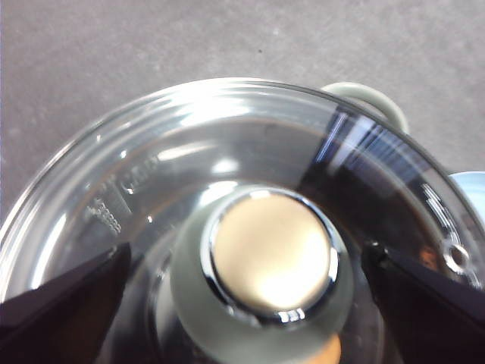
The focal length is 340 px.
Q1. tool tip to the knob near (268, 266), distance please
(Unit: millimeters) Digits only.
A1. 21

